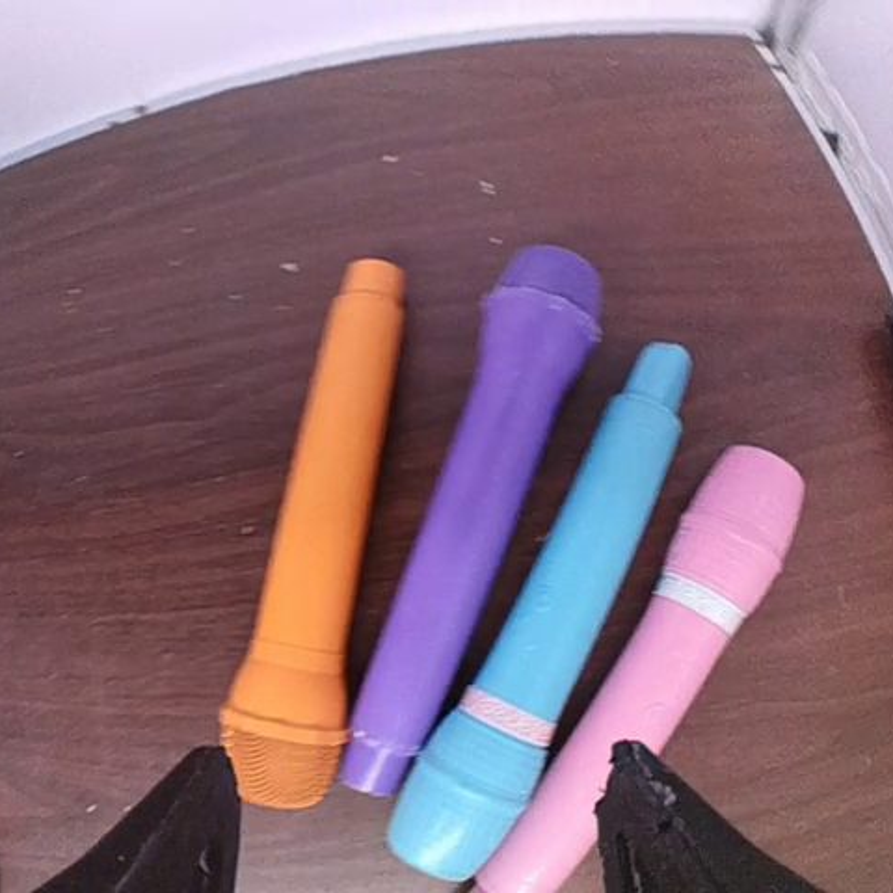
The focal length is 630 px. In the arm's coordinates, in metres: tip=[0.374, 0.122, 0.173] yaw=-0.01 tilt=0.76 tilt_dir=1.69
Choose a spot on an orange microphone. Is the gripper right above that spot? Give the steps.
Orange microphone: pixel (283, 715)
Where the gripper would land: (463, 712)
Offset right in the picture: about -0.063 m
Offset up in the picture: about -0.001 m
Picture right, in the arm's axes = (cos(yaw), sin(yaw)) = (cos(-0.01), sin(-0.01)) = (1.000, -0.010)
Picture up, in the arm's axes = (-sin(yaw), cos(yaw)) = (0.010, 1.000)
Move = offset right * picture right + offset up * picture up = -0.063 * (1.000, -0.010) + (-0.001) * (0.010, 1.000) = (-0.063, 0.000) m
New position = tip + move = (0.374, 0.122) + (-0.063, 0.000) = (0.311, 0.122) m
Length of the move = sqrt((-0.063)^2 + 0.000^2) = 0.063 m
Lined up (within 0.02 m)? 0.063 >= 0.02, so no
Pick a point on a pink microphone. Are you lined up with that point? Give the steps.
Pink microphone: pixel (726, 553)
Where the gripper would land: (463, 712)
Offset right in the picture: about 0.102 m
Offset up in the picture: about 0.052 m
Picture right, in the arm's axes = (cos(yaw), sin(yaw)) = (cos(-0.01), sin(-0.01)) = (1.000, -0.010)
Picture up, in the arm's axes = (-sin(yaw), cos(yaw)) = (0.010, 1.000)
Move = offset right * picture right + offset up * picture up = 0.102 * (1.000, -0.010) + 0.052 * (0.010, 1.000) = (0.103, 0.051) m
New position = tip + move = (0.374, 0.122) + (0.103, 0.051) = (0.477, 0.173) m
Length of the move = sqrt(0.103^2 + 0.051^2) = 0.115 m
Lined up (within 0.02 m)? 0.115 >= 0.02, so no
